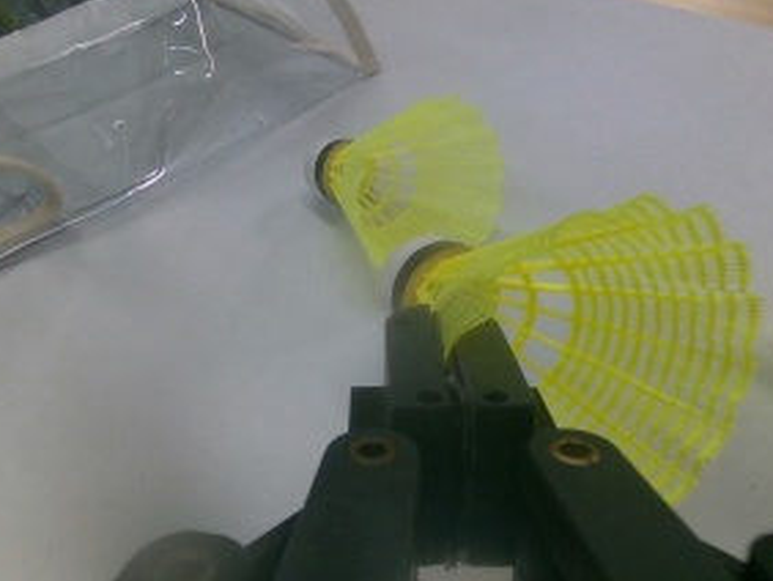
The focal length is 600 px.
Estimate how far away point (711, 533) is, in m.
0.149
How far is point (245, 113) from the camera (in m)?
0.318
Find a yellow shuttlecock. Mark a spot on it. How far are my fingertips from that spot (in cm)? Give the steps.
Where the fingertips would meet: at (430, 362), depth ≈ 11.2 cm
Yellow shuttlecock: at (409, 176), depth ≈ 23.5 cm
Ahead = object depth − fingertip depth = 23.5 − 11.2 = 12.3 cm
Right of the fingertips ≈ 0.2 cm
Down from the fingertips ≈ -6.4 cm
Total distance = √(ahead² + right² + down²) = √(12.3² + 0.2² + (-6.4)²) = 13.9 cm
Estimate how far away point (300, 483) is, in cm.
17.5
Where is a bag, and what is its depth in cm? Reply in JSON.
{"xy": [17, 102], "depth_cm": 36.7}
